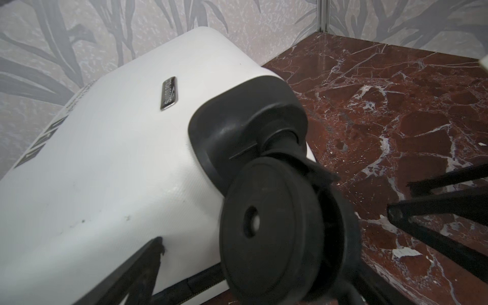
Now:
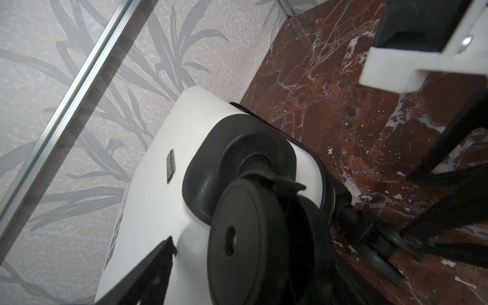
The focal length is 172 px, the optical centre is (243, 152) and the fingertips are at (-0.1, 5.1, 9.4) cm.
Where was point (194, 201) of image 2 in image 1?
[202, 143]
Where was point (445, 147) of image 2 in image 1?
[410, 211]
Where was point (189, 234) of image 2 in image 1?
[185, 176]
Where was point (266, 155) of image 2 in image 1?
[298, 136]
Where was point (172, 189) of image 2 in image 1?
[169, 118]
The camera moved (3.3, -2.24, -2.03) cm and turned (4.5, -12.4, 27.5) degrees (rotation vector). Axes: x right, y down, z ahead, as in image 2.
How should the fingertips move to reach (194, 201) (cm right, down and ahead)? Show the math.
Match in image 1: (202, 143)
Lens distortion: small
Corrected for the turn = (202, 143) rotated by (-4.5, 12.4, -27.5) degrees = (242, 167)
Shift in x = 242 - 194 = 48 px
Pixels from centre = 242 - 243 = -1 px
Depth = (focal length * move right - pixels from centre * move ahead) / shift = (172 * 3.3 - (-1) * (-2.03)) / 48 = (567.6 - 2.03) / 48 = 565.57 / 48 = 11.8 cm
Right of the camera: about -3.4 cm
Down from the camera: about 3.2 cm
Offset = (right, down, depth) - fingertips = (-3.4, 3.2, 11.8) - (-0.1, 5.1, 9.4) = (-3.3, -1.9, 2.4) cm
If I closed now, would that point be between the fingertips? no
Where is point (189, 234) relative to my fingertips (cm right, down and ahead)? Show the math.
Match in image 1: (185, 176)
Lens distortion: small
Corrected for the turn = (185, 176) rotated by (-4.5, 12.4, -27.5) degrees = (242, 203)
Shift in x = 242 - 189 = 53 px
Pixels from centre = 242 - 243 = -1 px
Depth = (focal length * move right - pixels from centre * move ahead) / shift = (172 * 3.3 - (-1) * (-2.03)) / 53 = (567.6 - 2.03) / 53 = 565.57 / 53 = 10.7 cm
Right of the camera: about -3.3 cm
Down from the camera: about 4.8 cm
Offset = (right, down, depth) - fingertips = (-3.3, 4.8, 10.7) - (-0.1, 5.1, 9.4) = (-3.2, -0.3, 1.3) cm
If I closed now, would that point be between the fingertips? maybe
